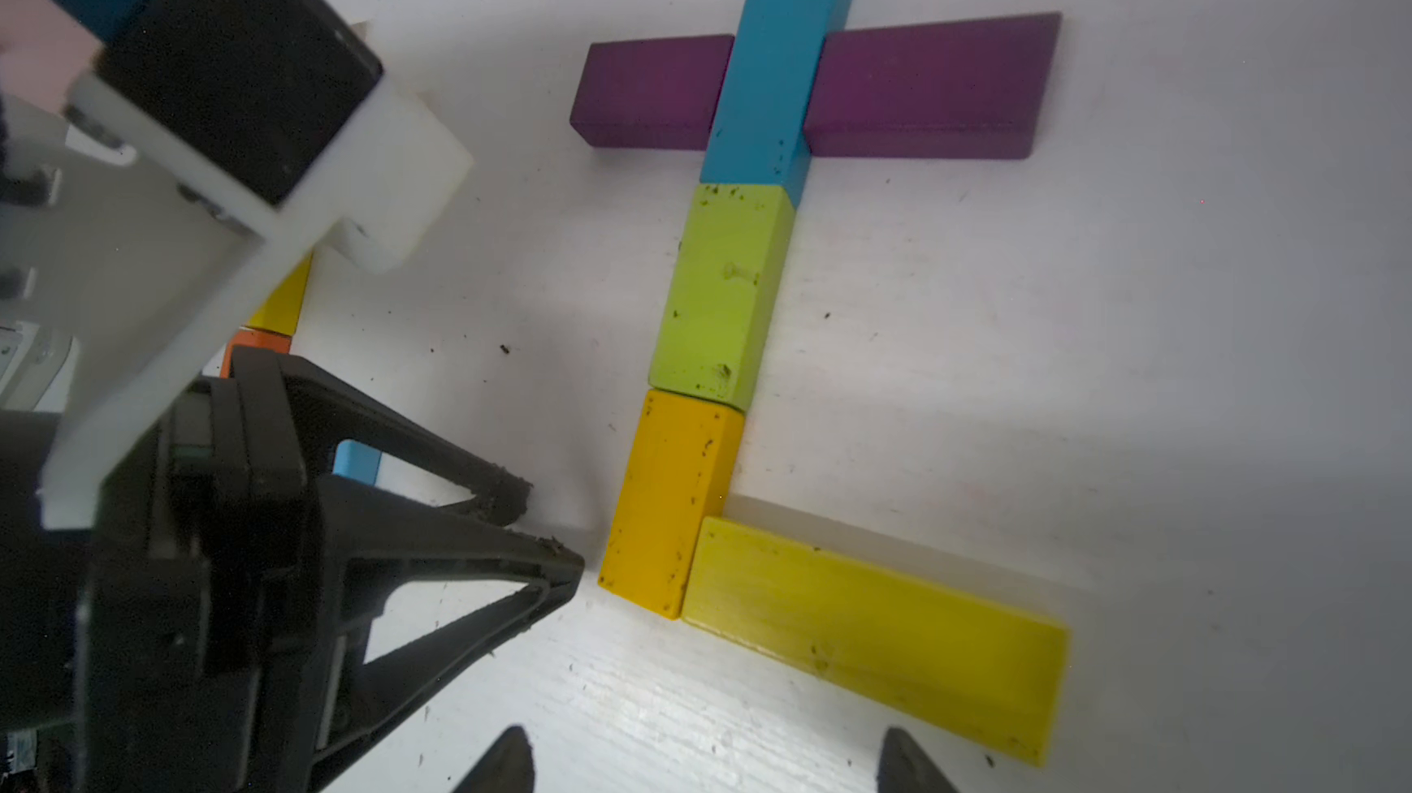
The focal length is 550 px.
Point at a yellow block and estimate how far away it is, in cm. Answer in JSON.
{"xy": [935, 651], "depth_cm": 12.7}
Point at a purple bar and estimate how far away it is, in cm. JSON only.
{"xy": [924, 90], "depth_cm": 14.4}
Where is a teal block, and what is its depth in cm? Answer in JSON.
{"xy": [773, 96], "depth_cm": 16.3}
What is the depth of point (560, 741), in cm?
18.3
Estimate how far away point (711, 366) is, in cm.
16.0
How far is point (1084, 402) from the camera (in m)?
0.132
